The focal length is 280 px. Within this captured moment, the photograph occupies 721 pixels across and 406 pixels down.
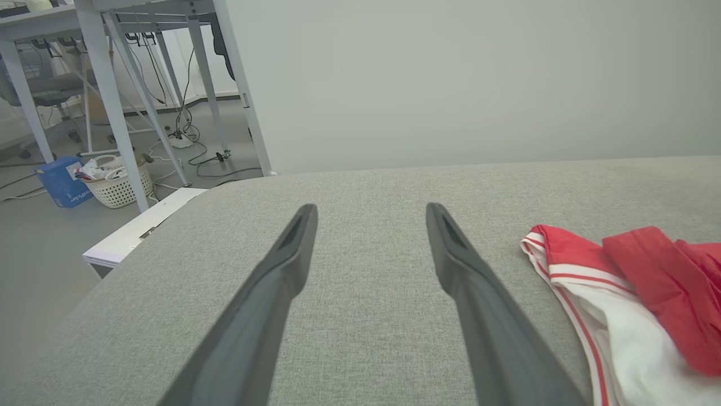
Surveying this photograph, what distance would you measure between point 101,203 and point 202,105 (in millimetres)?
1754

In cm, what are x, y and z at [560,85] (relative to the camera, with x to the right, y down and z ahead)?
(42.3, -22.4, 56.2)

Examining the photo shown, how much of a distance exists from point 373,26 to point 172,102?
2.604 metres

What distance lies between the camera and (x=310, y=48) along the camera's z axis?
1.901 feet

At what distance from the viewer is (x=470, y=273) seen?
0.075 meters

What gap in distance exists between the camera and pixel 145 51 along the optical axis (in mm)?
2146

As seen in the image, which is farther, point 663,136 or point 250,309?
point 663,136

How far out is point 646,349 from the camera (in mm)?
157

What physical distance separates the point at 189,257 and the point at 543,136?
28.54 inches

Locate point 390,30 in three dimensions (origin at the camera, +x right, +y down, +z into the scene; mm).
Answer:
(62, -325, 544)

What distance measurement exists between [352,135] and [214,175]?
3.250ft

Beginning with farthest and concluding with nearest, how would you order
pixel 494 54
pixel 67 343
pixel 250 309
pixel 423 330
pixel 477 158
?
pixel 477 158
pixel 494 54
pixel 67 343
pixel 423 330
pixel 250 309

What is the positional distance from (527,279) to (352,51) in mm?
529

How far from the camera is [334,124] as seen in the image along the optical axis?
66.8 centimetres

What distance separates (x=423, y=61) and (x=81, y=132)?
9.077 feet

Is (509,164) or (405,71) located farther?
(405,71)

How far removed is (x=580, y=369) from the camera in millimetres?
174

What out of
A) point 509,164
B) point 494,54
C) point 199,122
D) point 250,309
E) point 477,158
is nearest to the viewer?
point 250,309

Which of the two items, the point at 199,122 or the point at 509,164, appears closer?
the point at 509,164

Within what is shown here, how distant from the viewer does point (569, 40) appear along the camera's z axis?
51.6cm

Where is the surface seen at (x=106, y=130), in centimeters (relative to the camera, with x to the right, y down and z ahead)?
(-196.6, -48.5, 206.1)

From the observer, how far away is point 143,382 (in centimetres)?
19.7

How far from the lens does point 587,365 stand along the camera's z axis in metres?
0.176
